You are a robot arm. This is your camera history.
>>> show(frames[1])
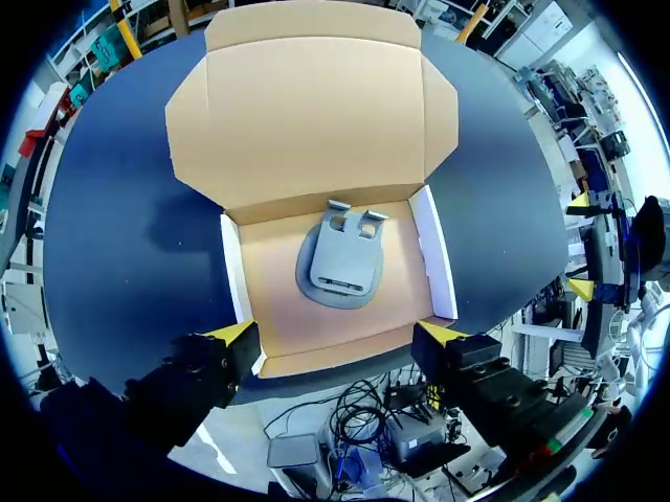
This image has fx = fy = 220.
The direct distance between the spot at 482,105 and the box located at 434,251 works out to 0.364 meters.
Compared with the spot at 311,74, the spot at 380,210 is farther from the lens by 0.096 meters.
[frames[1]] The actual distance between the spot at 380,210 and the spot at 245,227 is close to 0.140 meters.
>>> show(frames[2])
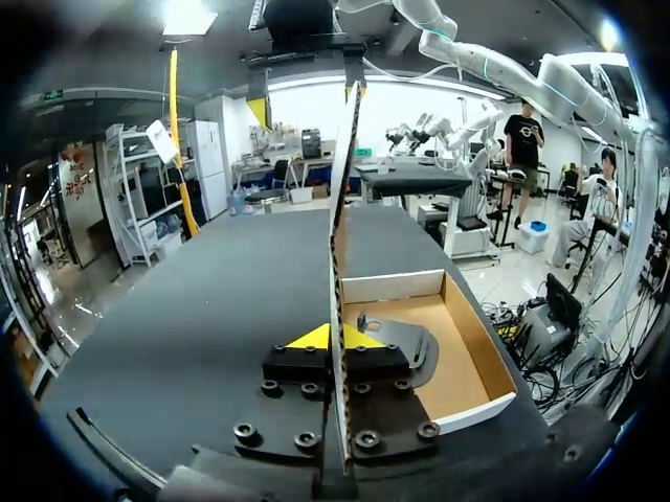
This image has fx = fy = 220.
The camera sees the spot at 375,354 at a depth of 0.081 meters.
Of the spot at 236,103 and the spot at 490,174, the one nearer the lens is the spot at 490,174.
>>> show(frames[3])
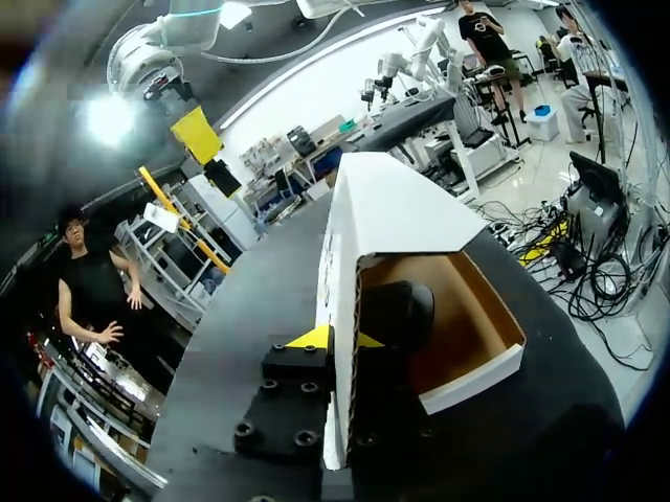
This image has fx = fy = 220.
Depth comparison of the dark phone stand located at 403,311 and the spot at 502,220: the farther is the spot at 502,220.
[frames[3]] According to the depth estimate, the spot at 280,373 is 0.071 meters from the camera.
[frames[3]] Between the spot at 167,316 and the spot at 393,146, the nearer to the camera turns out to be the spot at 393,146.
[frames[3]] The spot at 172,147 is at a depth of 3.452 meters.
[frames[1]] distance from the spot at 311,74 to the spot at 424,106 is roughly 0.104 meters
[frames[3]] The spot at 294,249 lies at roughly 0.485 meters from the camera.
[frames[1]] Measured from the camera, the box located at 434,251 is 0.207 meters away.
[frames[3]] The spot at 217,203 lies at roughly 3.859 meters from the camera.
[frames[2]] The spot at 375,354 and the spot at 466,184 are 1.509 meters apart.
